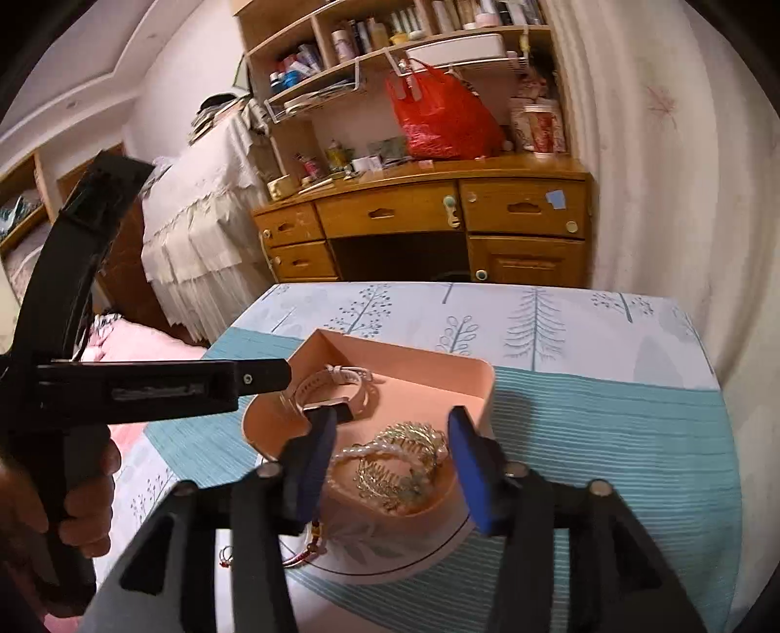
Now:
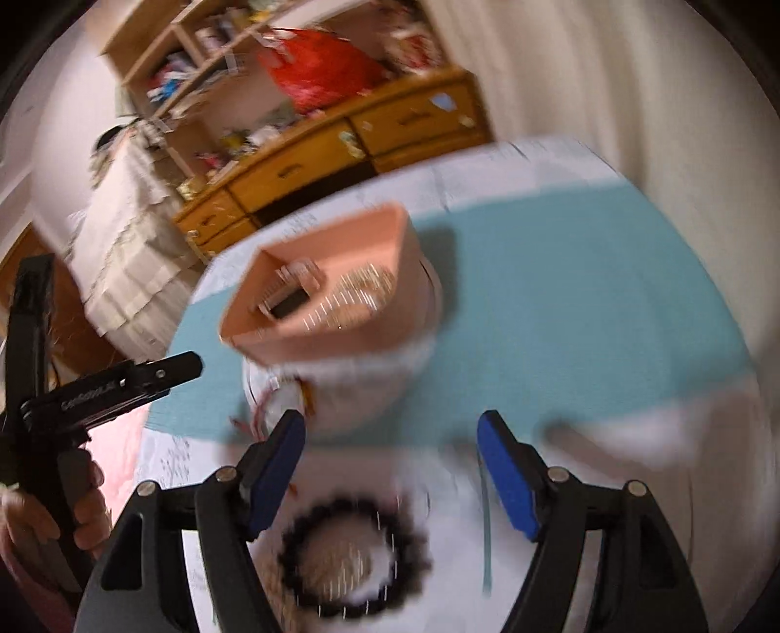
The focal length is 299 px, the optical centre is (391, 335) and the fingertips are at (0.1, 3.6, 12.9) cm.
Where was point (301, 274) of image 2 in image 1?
[353, 385]
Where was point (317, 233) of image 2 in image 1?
[386, 345]
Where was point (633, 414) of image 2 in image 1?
out of view
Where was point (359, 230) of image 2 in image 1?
[434, 369]
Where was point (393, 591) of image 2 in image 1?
out of view
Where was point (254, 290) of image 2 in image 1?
[297, 378]
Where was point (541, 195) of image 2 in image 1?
[633, 385]
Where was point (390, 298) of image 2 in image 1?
[438, 492]
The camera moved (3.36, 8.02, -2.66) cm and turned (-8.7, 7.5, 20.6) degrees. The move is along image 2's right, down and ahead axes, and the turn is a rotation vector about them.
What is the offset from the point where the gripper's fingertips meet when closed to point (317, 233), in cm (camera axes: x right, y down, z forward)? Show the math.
Same point in image 1: (386, 345)
Lens distortion: too large to triangulate
Estimated depth ~ 27.8 cm
Right of the camera ~ -7.3 cm
Down from the camera ~ -10.1 cm
Offset = (right, down, depth) - fingertips = (-7.3, -10.1, 27.8) - (0.1, 3.6, 12.9) = (-7.4, -13.7, 14.9) cm
Would closing now pinch that exact spot? no
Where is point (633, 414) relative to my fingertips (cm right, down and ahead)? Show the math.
Same point in image 1: out of view, so can't triangulate
Estimated depth ~ 12.0 cm
Right of the camera ~ 13.3 cm
Down from the camera ~ 4.4 cm
Offset = (right, down, depth) - fingertips = (13.3, 4.4, 12.0) - (0.1, 3.6, 12.9) = (13.2, 0.8, -0.9) cm
Would closing now pinch that exact spot? no
